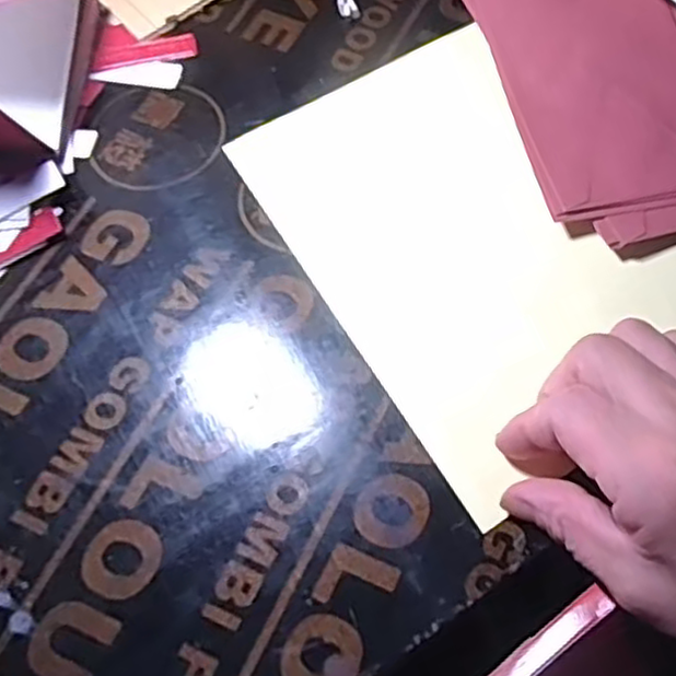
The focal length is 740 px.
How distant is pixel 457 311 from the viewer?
0.32 meters

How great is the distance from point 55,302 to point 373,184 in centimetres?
14.5

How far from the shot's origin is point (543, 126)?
1.077 feet

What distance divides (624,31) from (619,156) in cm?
7.4

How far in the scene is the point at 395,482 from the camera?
286mm

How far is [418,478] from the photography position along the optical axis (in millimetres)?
285

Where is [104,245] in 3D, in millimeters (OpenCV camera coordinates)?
(-97, -42, 352)

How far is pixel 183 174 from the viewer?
36.2 centimetres

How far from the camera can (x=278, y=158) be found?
0.36 m

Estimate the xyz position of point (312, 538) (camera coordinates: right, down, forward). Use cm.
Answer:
(-0.6, 7.4, 28.4)

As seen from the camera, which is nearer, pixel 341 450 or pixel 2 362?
pixel 341 450

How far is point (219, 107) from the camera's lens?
376 mm

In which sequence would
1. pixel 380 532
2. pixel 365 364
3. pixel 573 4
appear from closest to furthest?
1. pixel 380 532
2. pixel 365 364
3. pixel 573 4

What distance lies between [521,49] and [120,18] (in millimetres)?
207

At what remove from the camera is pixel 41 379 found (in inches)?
13.03

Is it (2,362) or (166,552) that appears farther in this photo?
(2,362)

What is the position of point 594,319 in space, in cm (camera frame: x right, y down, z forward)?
(10.9, -0.8, 29.7)

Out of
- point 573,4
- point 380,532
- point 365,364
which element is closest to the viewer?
point 380,532

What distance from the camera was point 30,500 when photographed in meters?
0.31

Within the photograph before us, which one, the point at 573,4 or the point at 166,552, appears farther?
the point at 573,4

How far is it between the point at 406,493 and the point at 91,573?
0.380ft

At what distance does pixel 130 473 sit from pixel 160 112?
176mm

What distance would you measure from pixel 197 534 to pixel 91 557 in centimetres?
3.8
